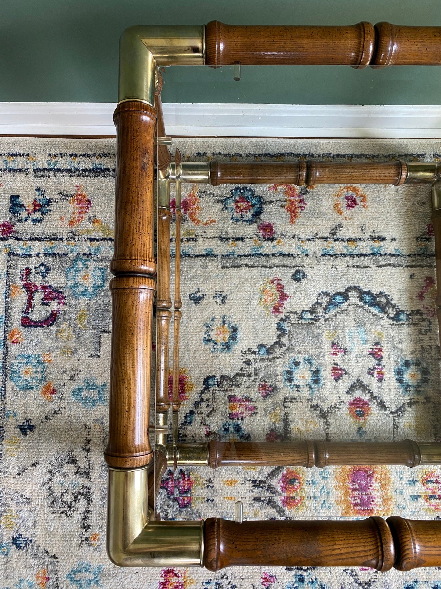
* **range delta the point at (10, 220) minus the point at (130, 150):** 14.5 inches
* **range delta the point at (97, 325) minus the turned wood detail seen at (312, 453):** 9.3 inches
* **the point at (168, 455) camera depth:** 41.2 inches
